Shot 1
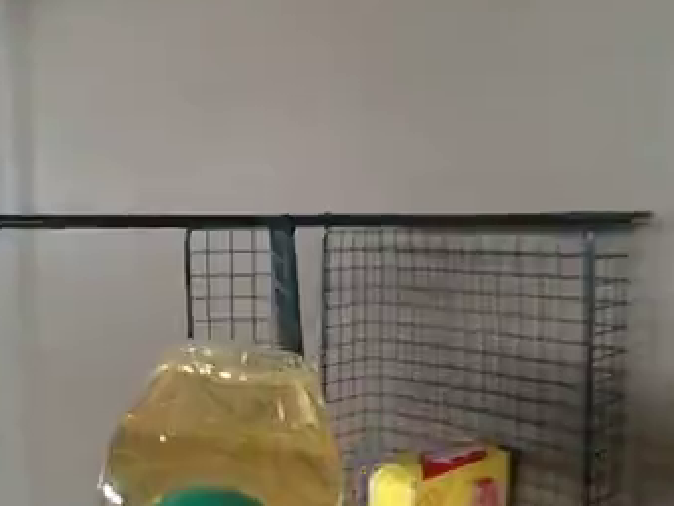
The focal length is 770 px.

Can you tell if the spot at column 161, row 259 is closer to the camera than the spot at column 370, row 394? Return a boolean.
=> False
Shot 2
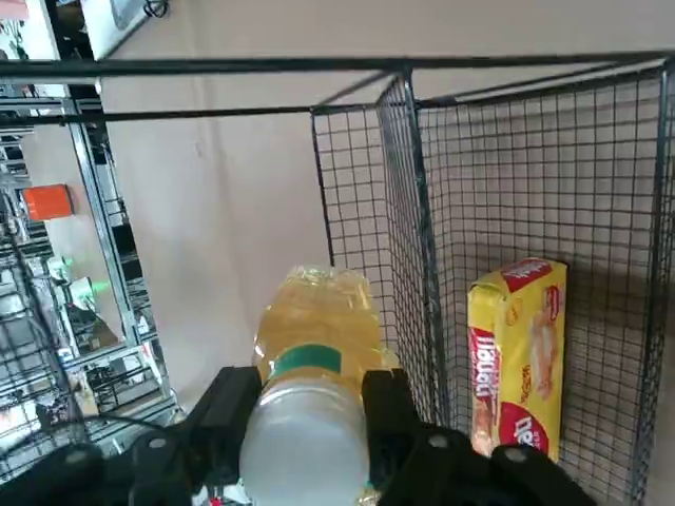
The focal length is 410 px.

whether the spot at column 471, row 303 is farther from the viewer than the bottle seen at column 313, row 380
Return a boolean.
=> True
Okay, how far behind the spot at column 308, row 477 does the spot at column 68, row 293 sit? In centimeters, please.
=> Approx. 300.6 cm.
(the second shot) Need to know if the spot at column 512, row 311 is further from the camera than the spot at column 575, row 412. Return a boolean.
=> False
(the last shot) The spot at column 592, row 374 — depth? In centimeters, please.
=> Approx. 34.9 cm.
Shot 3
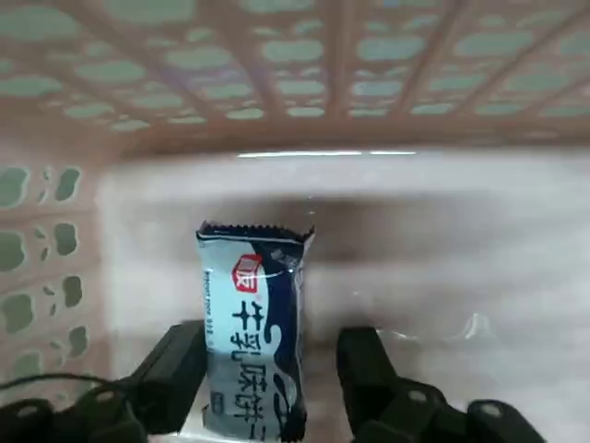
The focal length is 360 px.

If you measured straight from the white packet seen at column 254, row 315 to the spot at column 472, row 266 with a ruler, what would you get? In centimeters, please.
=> Approx. 9.4 cm.
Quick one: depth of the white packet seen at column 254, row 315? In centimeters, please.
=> Approx. 14.1 cm.
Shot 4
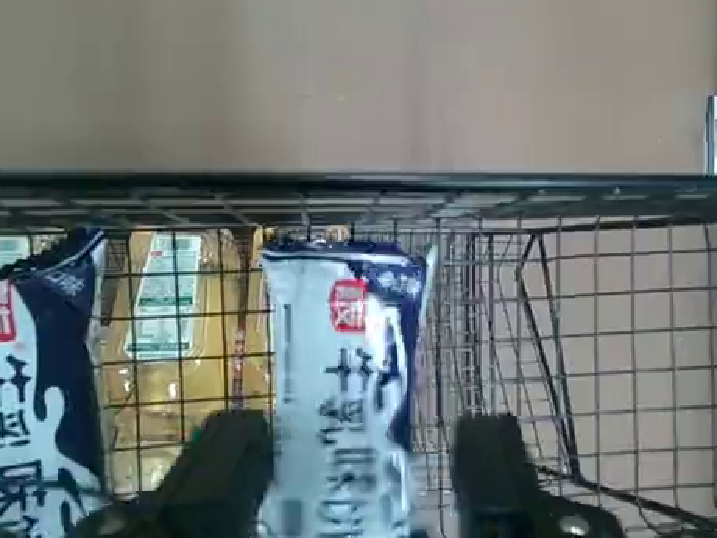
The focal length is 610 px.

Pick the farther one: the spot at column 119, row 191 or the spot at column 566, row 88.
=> The spot at column 566, row 88.
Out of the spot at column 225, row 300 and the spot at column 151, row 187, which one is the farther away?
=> The spot at column 225, row 300.
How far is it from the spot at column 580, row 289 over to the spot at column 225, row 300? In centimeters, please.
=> Approx. 35.1 cm.
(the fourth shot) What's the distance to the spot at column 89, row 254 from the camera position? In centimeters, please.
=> Approx. 16.7 cm.
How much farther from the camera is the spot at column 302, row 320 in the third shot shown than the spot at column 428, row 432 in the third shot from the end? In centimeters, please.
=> 5.5 cm.
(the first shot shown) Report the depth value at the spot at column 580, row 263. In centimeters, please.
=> Approx. 45.2 cm.
